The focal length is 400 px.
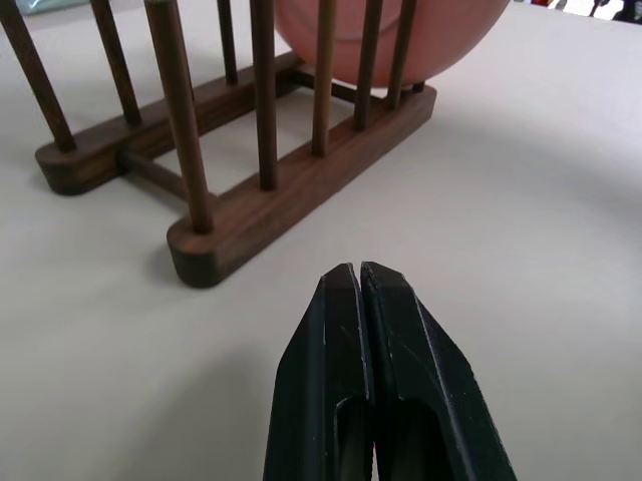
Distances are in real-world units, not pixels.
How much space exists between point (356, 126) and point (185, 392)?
0.157 meters

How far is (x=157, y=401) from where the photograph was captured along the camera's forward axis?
4.61 inches

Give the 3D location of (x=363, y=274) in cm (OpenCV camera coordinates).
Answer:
(0.9, 0.7, 9.0)

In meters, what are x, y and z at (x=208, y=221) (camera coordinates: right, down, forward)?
(-0.042, -0.007, 0.146)

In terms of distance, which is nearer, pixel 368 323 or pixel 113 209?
pixel 368 323

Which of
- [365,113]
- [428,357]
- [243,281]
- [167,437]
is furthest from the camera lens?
[365,113]

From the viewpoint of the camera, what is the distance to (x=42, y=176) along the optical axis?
19.9 centimetres

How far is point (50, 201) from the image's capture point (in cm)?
18.5

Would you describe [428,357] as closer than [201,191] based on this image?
Yes

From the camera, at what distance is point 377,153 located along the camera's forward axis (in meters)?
0.226

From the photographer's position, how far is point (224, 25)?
22.9 cm

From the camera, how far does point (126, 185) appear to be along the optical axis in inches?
7.77

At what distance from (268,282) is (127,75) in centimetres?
12.9

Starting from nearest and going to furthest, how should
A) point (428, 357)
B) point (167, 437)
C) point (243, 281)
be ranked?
point (428, 357) → point (167, 437) → point (243, 281)

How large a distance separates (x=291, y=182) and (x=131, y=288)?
7.8cm

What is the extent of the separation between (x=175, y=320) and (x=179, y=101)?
7.4 centimetres

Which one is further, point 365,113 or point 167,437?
point 365,113

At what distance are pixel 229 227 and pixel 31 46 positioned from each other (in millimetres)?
112

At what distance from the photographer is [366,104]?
0.207 m

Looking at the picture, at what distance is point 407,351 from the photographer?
6.5 centimetres

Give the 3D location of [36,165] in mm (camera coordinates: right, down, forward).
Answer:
(-151, -40, 205)

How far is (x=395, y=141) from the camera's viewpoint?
0.241 metres

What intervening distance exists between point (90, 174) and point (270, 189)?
0.092 metres
